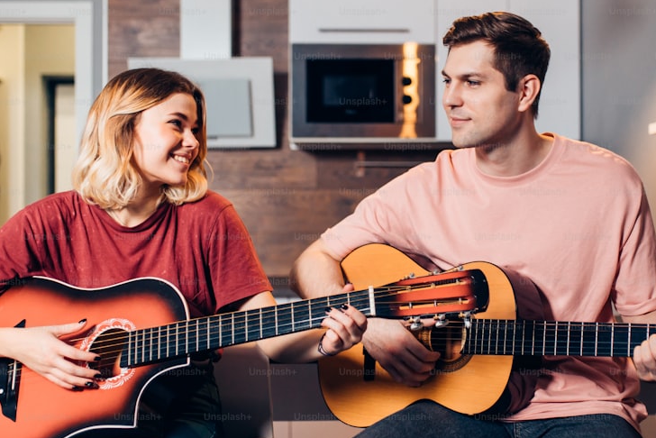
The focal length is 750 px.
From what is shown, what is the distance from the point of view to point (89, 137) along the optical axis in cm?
161

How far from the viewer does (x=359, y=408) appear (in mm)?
1511

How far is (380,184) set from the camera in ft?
11.7

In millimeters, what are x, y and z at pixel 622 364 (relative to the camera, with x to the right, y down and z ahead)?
(593, 293, 1468)

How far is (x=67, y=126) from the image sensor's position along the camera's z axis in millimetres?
6024

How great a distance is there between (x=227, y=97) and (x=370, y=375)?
2.06 meters

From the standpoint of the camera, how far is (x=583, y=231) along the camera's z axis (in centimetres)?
150

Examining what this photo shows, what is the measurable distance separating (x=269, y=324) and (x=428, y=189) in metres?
0.52

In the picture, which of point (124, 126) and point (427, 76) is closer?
point (124, 126)

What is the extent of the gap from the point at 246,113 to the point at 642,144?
1676mm

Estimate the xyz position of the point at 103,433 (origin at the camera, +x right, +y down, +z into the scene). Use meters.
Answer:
(-0.39, 0.38, 1.32)

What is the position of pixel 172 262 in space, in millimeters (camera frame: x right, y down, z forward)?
(-317, 90, 1539)

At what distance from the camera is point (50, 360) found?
4.49 feet

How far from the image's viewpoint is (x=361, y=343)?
60.7 inches

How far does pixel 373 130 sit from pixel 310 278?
167 cm

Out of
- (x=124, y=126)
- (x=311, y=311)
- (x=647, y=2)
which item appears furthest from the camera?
(x=647, y=2)

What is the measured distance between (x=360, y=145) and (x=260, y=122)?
1.54ft

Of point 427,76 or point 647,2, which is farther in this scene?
point 427,76

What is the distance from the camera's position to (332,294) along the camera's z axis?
1.51 meters

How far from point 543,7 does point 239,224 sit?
7.13 feet

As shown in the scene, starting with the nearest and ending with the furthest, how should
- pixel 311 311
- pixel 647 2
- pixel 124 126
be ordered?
pixel 311 311 → pixel 124 126 → pixel 647 2

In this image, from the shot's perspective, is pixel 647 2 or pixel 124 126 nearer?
pixel 124 126

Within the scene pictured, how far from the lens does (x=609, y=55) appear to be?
9.64 ft
